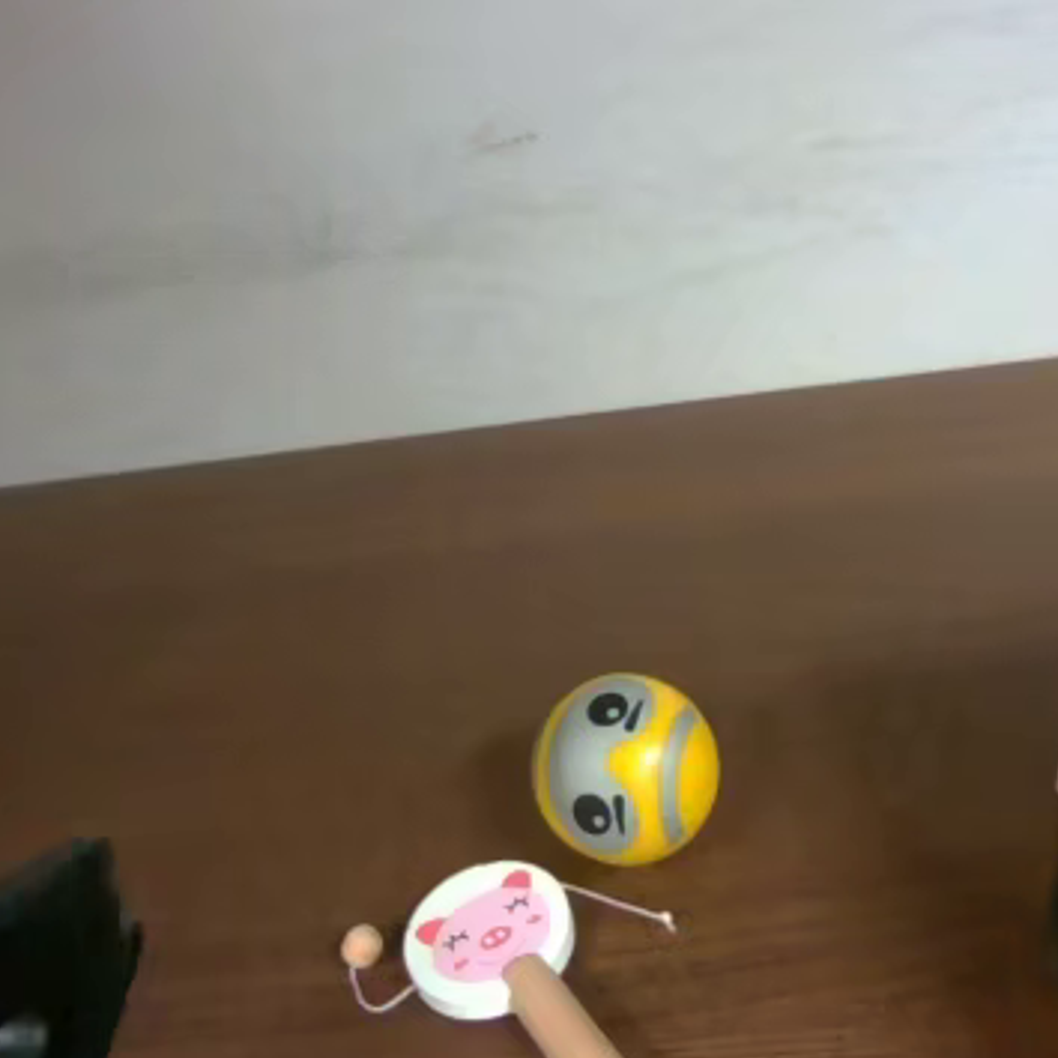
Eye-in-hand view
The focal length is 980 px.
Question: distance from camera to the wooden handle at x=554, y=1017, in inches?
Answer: 10.0 inches

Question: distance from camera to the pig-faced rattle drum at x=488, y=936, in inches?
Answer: 11.1 inches

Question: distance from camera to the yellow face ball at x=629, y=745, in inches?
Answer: 11.1 inches

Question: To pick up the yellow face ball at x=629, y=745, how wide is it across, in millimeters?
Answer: 56 millimeters

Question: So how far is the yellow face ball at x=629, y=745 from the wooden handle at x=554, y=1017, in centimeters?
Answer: 7.4 centimeters

